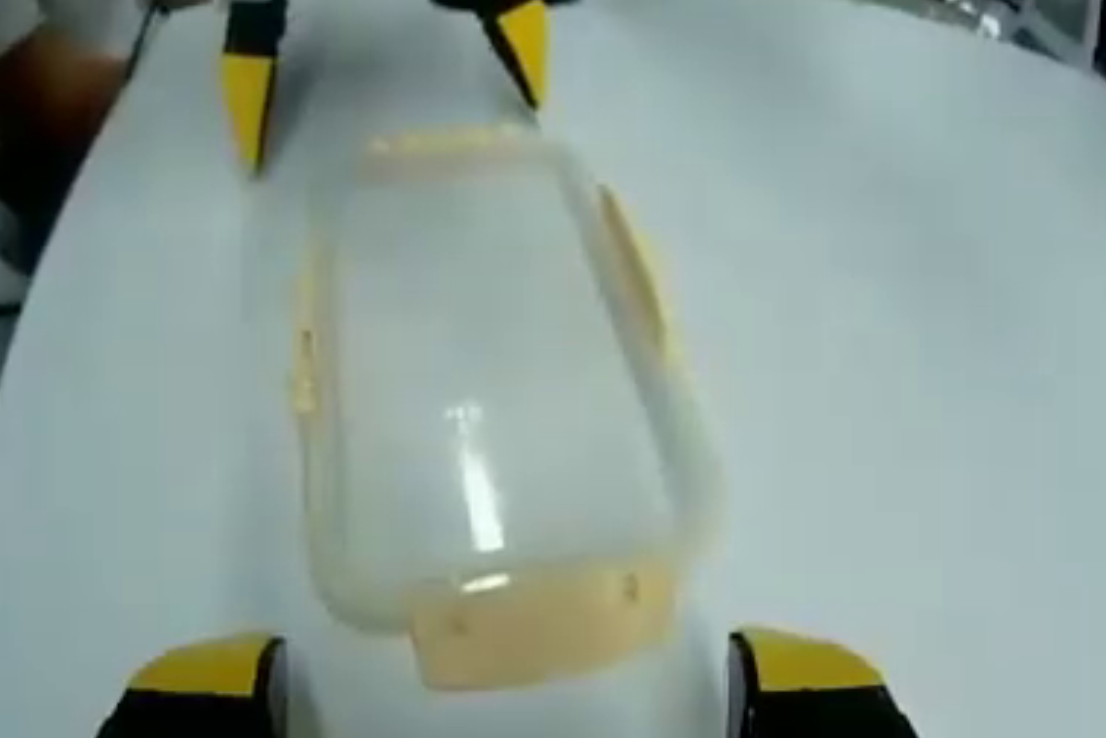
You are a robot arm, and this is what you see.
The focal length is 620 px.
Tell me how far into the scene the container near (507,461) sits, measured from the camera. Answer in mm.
170 mm
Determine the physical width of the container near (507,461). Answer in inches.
4.6 in
